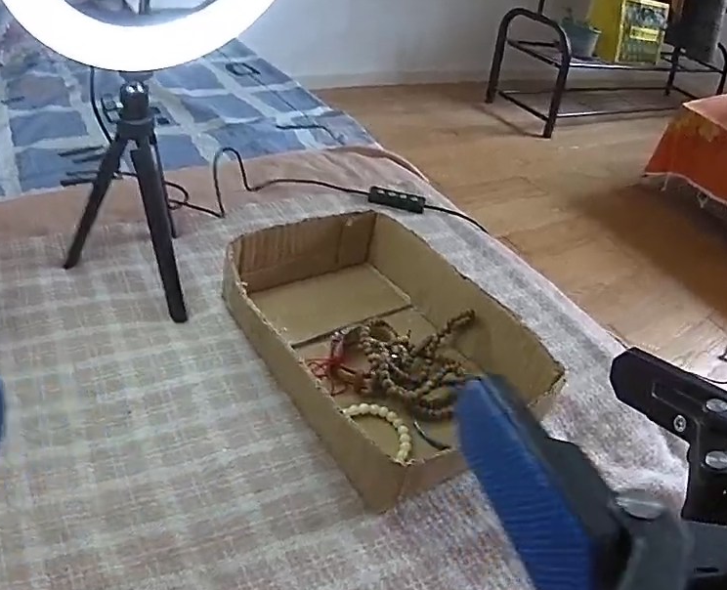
> Point column 391, row 162: more than 20 inches from the lens or not? (yes/no)
Yes.
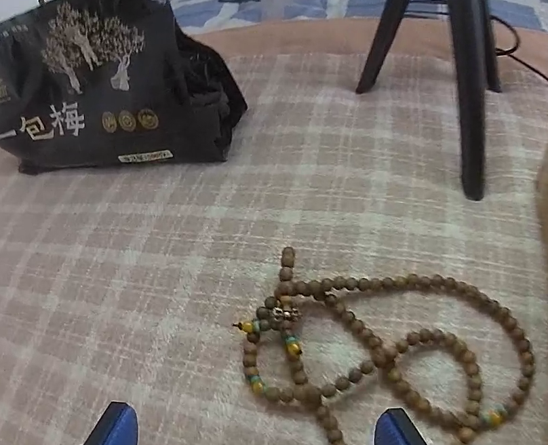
> Point column 173, row 309: more than 3.5 inches from the lens or not? (yes/no)
Yes.
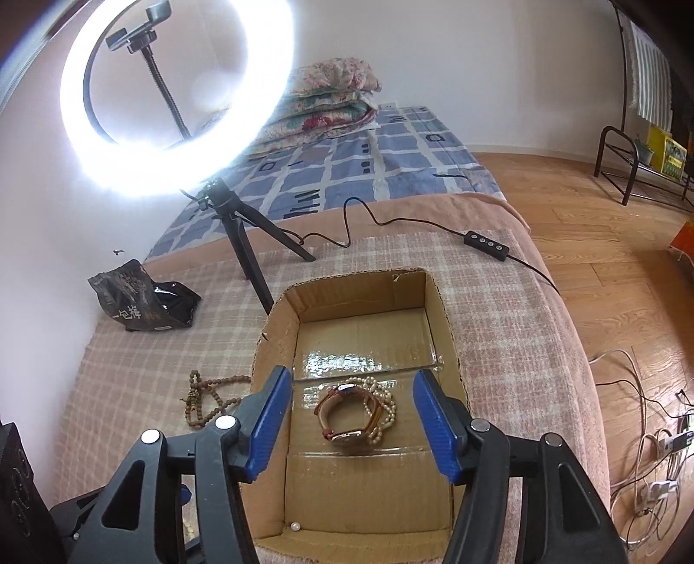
> Point column 420, row 400: more than 2 inches from the lens or not? (yes/no)
Yes.
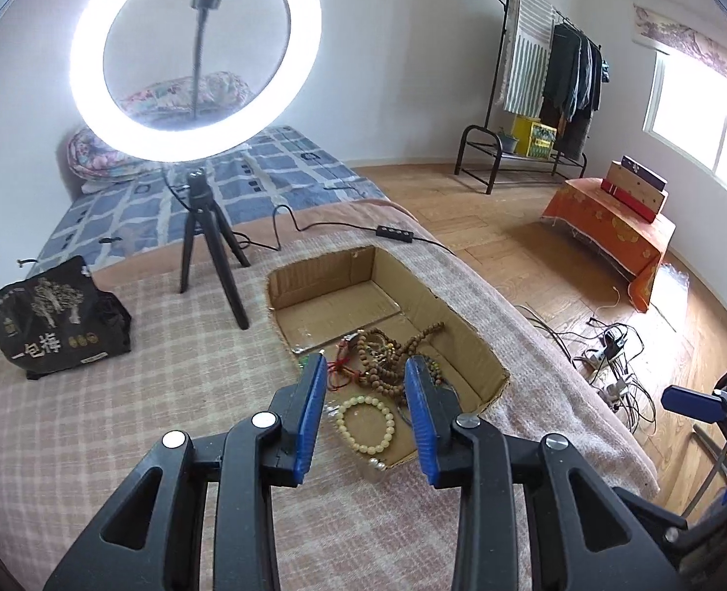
> Point column 582, row 259: more than 100 inches from the lens or not? (yes/no)
No.
